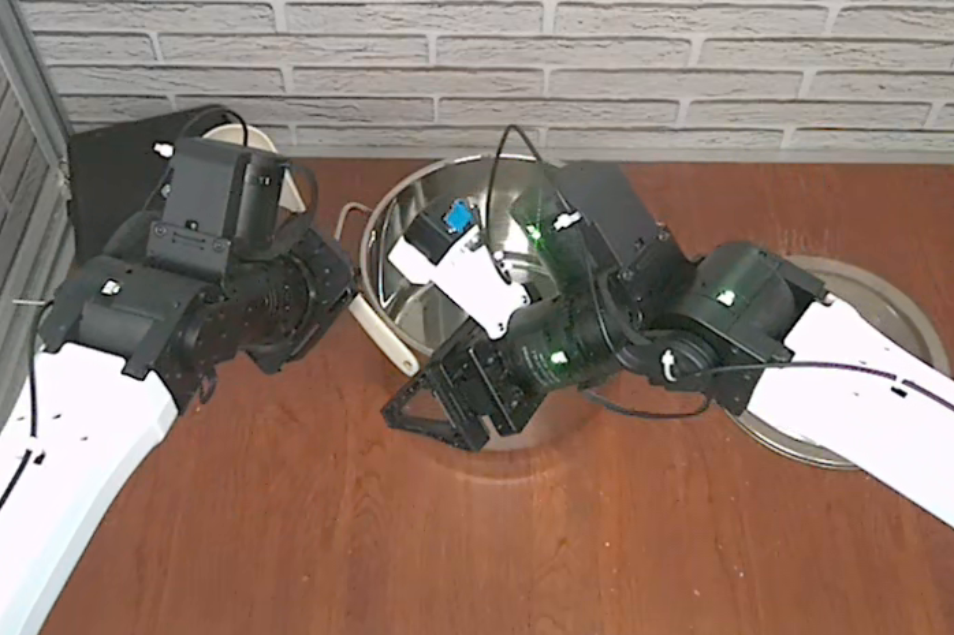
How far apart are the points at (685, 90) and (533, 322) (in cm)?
66.8
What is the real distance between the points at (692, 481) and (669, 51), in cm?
49.8
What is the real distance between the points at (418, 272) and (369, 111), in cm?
62.6
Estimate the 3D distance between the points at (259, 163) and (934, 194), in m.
0.930
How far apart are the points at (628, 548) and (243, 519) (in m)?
0.360
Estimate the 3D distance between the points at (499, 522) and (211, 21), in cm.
63.9
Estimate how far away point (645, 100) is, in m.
1.207
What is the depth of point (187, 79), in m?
1.185
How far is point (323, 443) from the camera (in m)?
0.983
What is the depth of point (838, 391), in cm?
48.5
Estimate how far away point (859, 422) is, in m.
0.483
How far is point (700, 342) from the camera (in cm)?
51.1
